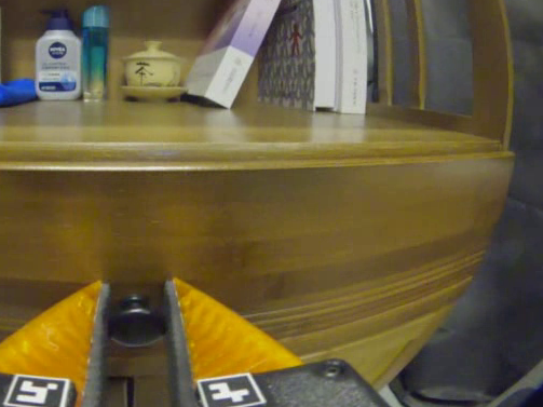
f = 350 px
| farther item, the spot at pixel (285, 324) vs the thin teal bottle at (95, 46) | thin teal bottle at (95, 46) |
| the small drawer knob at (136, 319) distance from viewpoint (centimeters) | 12.9 |
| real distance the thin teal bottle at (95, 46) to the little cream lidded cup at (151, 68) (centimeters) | 9.4 |
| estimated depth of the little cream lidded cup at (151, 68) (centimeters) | 35.4 |
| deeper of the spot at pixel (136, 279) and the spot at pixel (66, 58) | spot at pixel (66, 58) |
